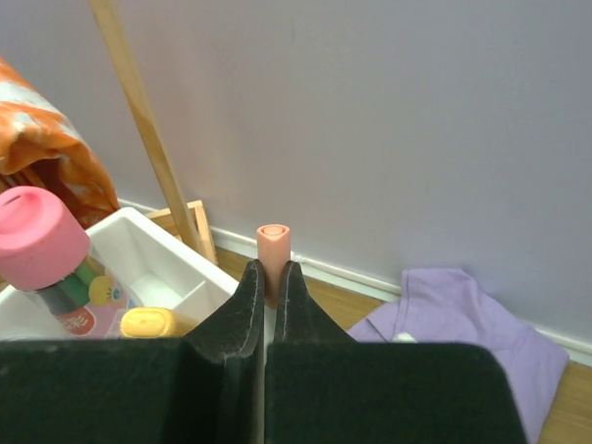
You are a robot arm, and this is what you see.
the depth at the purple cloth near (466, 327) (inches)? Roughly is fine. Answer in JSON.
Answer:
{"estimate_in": 17}
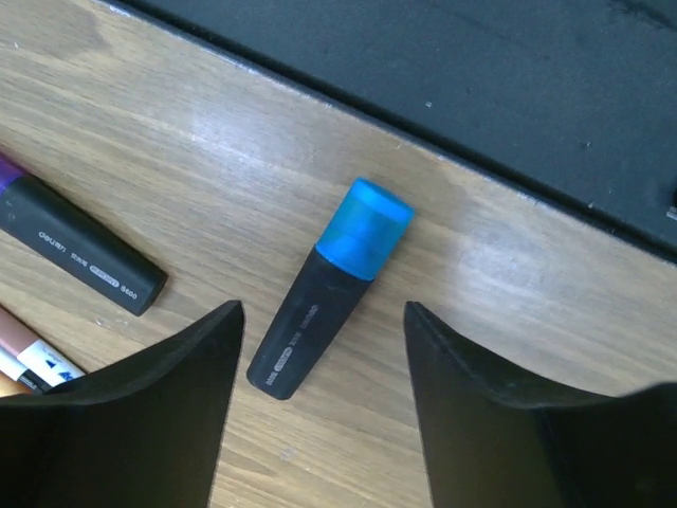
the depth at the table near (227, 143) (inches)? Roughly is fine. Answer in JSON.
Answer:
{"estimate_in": 7}
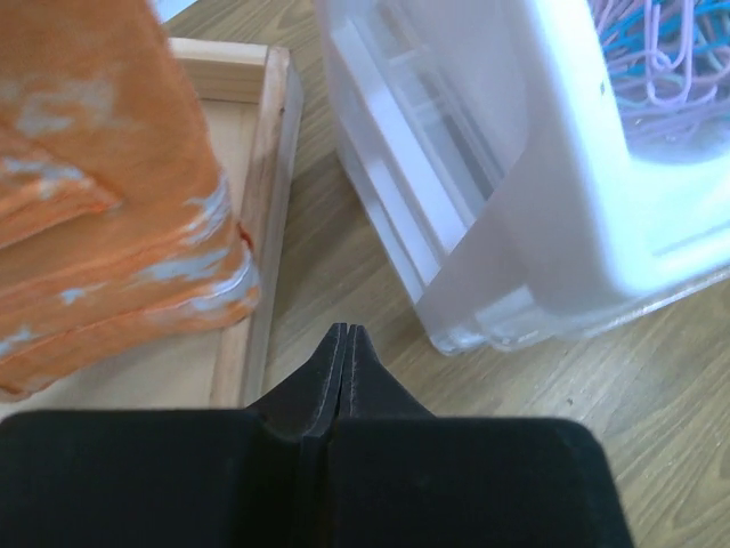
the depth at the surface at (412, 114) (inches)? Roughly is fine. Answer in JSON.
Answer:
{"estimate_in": 7}
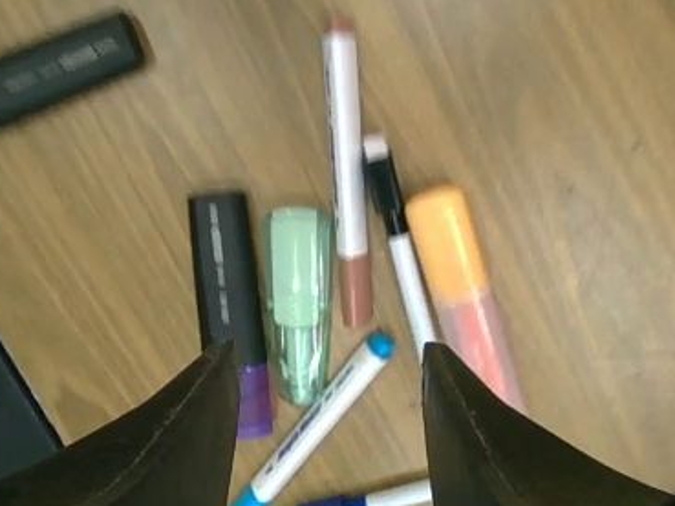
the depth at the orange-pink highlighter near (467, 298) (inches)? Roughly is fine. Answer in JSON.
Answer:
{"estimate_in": 11}
